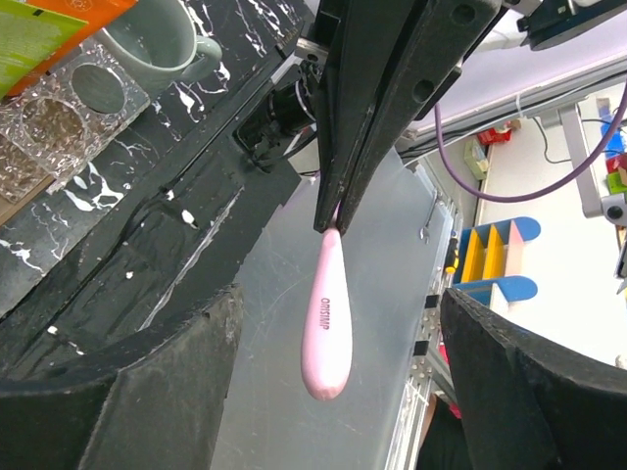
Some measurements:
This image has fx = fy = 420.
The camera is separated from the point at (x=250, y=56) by 0.601 metres.
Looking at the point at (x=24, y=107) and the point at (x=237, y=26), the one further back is the point at (x=237, y=26).
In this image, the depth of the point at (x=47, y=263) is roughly 0.364 metres.
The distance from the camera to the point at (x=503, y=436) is 0.083 metres.
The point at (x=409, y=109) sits 0.175 metres from the camera.
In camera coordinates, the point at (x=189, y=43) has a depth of 0.380 metres.
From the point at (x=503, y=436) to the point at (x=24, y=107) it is 0.314 metres.
